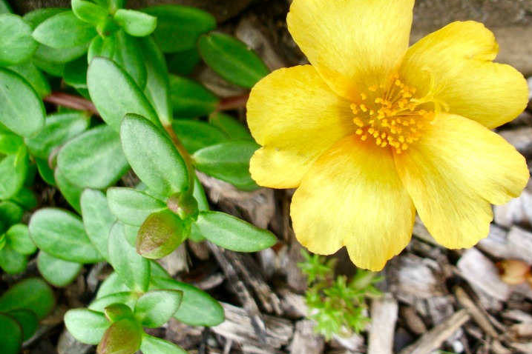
How far away does the yellow flower sit from the point where this was shot?
(a) 16cm
(b) 64cm
(c) 127cm
(d) 32cm

a

Wider than 7cm? I mean the yellow flower.
(a) No
(b) Yes

a

Could you tell me whether the green sprout would fit into a gap 4cm wide?
(a) No
(b) Yes

b

What would you say the width of the yellow petal located at (353, 204) is?

2cm

Is the breadth of the flower center smaller than 3cm?
(a) Yes
(b) No

a

depth of the wood chip located at (382, 338)
(a) 77cm
(b) 21cm
(c) 40cm
(d) 149cm

b

